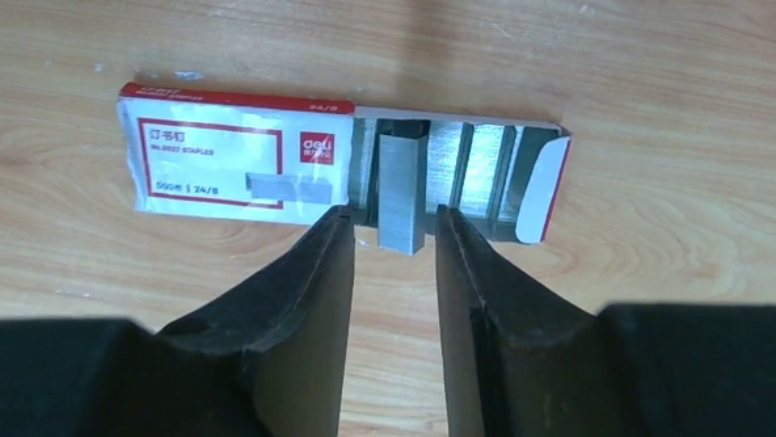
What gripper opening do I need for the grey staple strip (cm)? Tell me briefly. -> Maybe 1.4 centimeters.
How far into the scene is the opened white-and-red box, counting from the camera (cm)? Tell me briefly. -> 16.5 centimeters.
